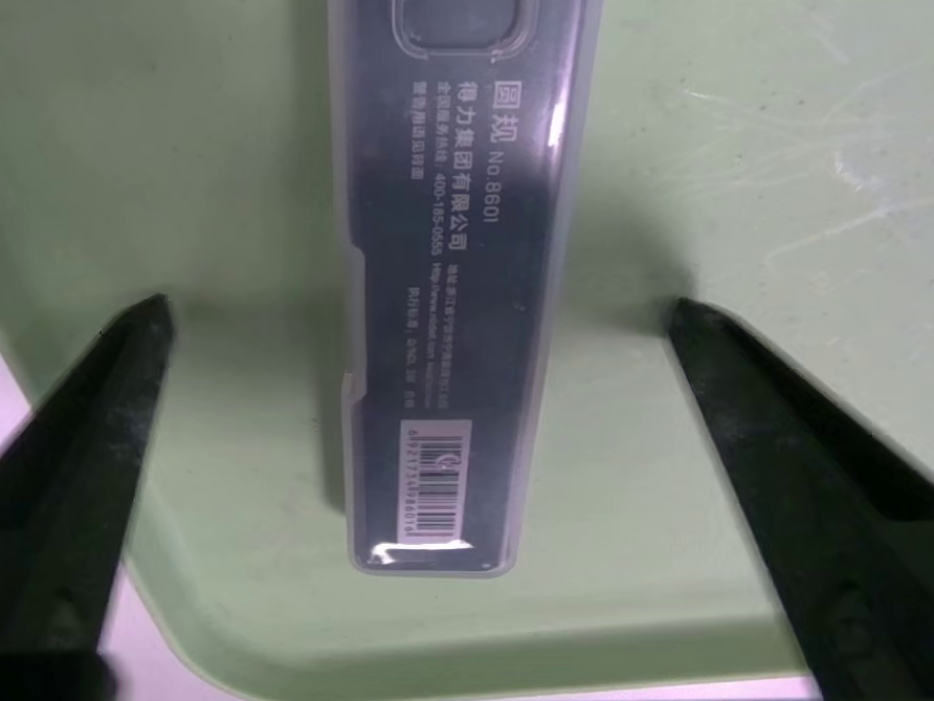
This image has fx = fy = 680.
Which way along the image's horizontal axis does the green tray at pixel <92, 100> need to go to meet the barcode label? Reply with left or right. Right.
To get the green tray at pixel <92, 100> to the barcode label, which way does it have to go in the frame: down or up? Down.
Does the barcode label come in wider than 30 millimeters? No.
